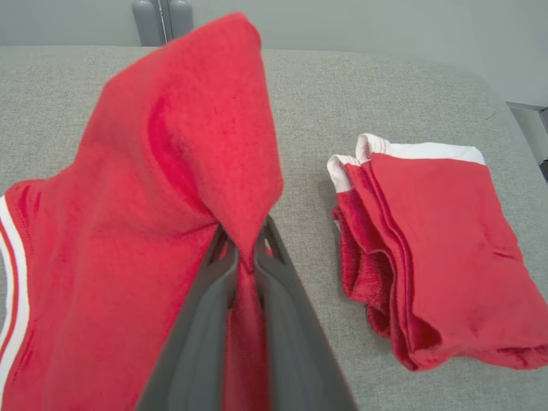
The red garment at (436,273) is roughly 13 centimeters across.
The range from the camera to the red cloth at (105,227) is 12 centimeters.
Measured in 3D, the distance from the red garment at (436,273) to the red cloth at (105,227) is 18 centimeters.
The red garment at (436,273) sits 17 centimeters from the camera.
